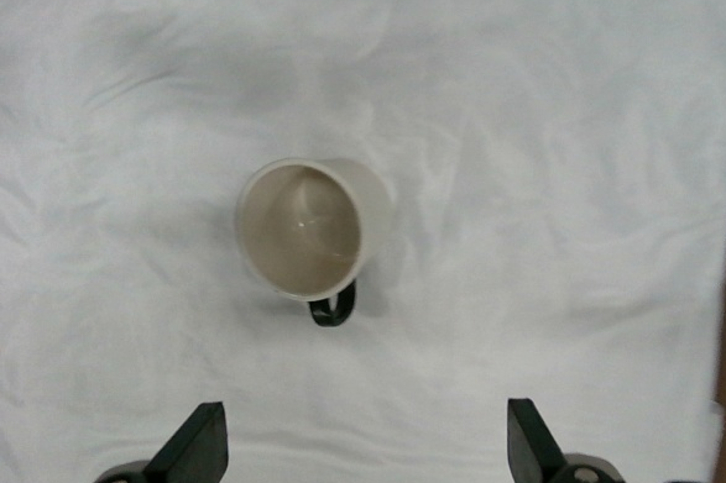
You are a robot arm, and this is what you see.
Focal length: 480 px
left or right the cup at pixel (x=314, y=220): left
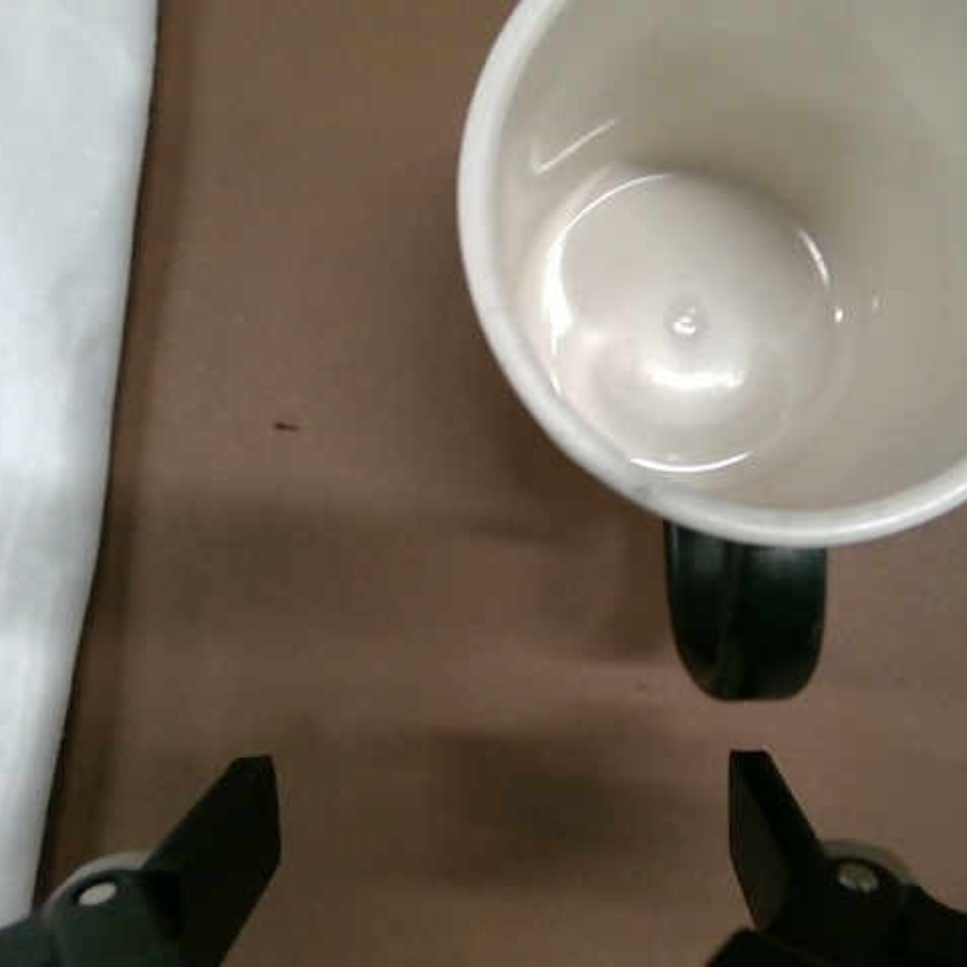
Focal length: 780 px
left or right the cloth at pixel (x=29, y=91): left
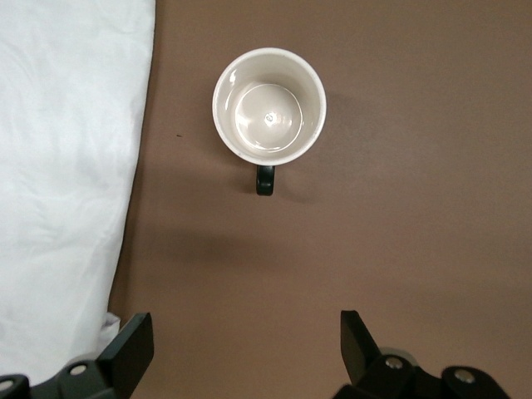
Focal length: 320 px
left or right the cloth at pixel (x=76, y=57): left
